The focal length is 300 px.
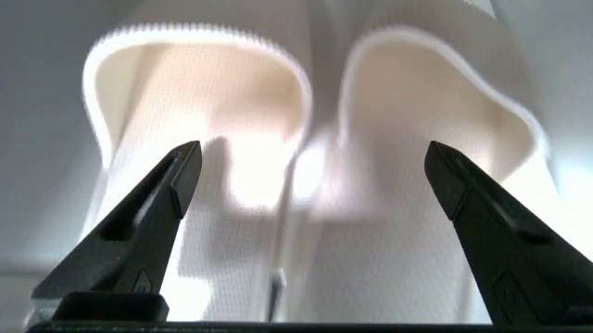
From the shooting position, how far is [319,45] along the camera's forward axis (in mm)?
222

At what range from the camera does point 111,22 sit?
0.735 feet

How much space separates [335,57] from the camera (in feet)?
0.712
